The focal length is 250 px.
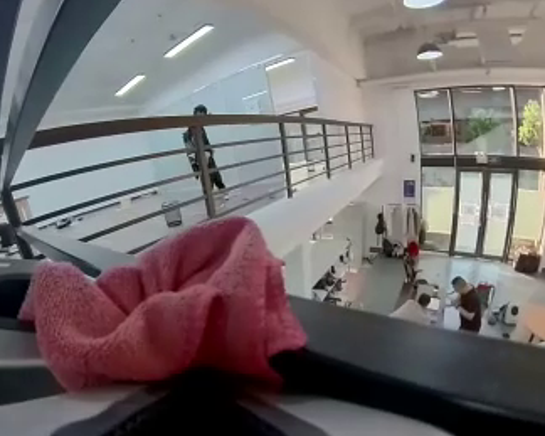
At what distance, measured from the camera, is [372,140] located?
6705mm

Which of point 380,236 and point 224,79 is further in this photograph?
point 380,236

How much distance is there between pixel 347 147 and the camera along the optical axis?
479.7 centimetres

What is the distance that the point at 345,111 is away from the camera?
208.93 inches

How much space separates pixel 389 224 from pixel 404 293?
9.870ft

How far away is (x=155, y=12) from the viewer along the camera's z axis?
3.619 metres

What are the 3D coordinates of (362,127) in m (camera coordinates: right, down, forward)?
(2.092, -2.056, 5.883)

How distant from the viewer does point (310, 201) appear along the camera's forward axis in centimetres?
291.5

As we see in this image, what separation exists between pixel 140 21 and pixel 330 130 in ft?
13.208

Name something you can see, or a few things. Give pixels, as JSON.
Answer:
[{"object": "cloth", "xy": [155, 300]}, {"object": "handrail", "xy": [490, 386]}]

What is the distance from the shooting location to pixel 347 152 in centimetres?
481.4

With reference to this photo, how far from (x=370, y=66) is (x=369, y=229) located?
421.1 centimetres

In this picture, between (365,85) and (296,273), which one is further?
(365,85)

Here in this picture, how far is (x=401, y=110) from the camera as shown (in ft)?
20.416

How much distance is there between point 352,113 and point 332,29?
1.947 m

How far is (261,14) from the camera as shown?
2.310 m

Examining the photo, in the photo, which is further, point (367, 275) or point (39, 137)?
point (367, 275)

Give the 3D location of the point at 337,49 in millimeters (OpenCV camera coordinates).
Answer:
(1281, -2985, 4343)
